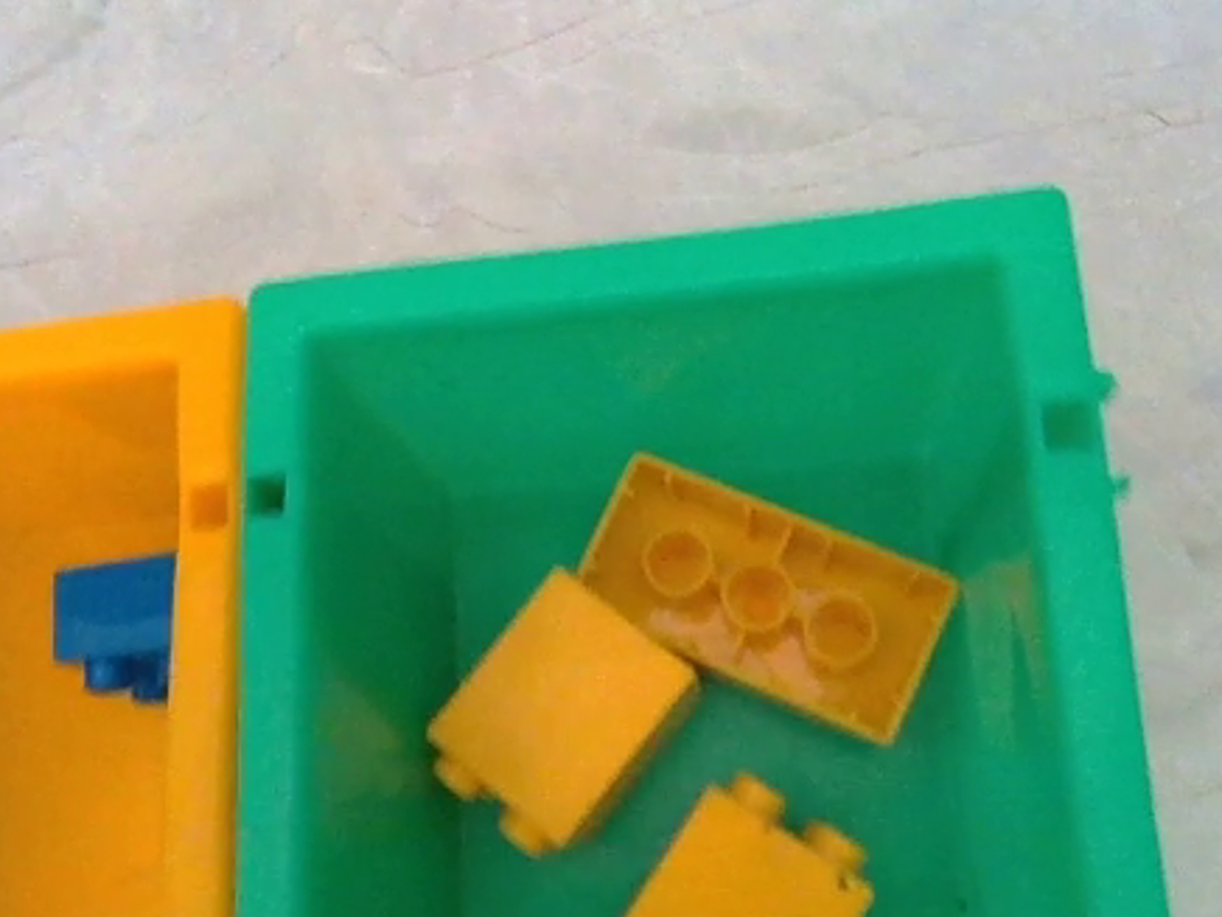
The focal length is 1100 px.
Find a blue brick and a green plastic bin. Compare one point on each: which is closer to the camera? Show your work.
Blue brick: at (116, 629), depth ≈ 21.2 cm
Green plastic bin: at (318, 876), depth ≈ 15.6 cm
Depths: 15.6 < 21.2
Answer: green plastic bin
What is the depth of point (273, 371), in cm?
16.5
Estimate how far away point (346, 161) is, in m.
0.264
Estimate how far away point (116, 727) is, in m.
0.243
